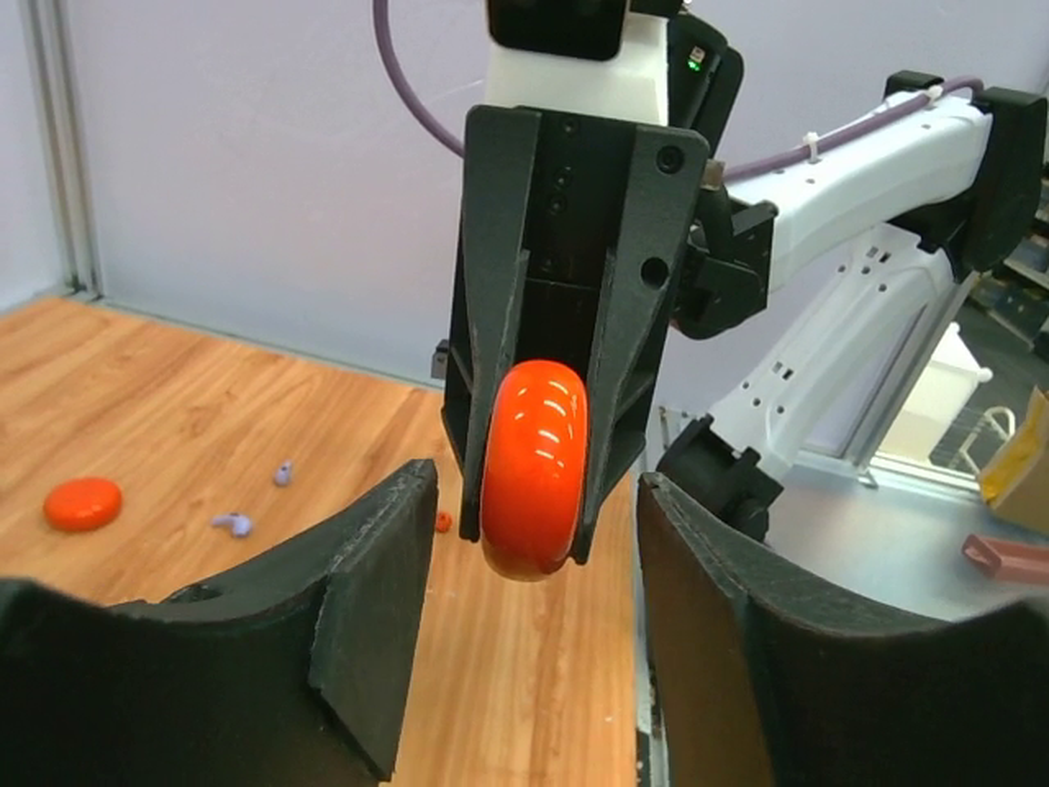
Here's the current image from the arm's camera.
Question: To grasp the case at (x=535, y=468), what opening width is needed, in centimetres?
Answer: 2.0 cm

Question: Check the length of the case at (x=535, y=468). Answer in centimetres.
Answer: 4.7 cm

